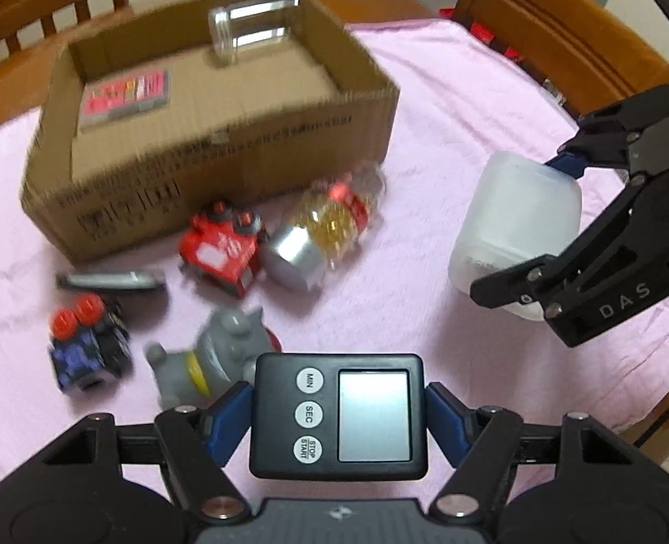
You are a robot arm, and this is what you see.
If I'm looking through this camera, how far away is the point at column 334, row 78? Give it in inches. 13.0 inches
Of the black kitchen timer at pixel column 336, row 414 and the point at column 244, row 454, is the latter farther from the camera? yes
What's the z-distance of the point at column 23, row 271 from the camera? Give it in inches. 9.5 inches
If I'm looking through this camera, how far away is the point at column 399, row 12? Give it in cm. 47.1 centimetres
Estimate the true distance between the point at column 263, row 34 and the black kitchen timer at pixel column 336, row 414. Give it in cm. 37.5 centimetres
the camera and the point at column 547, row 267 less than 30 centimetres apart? yes
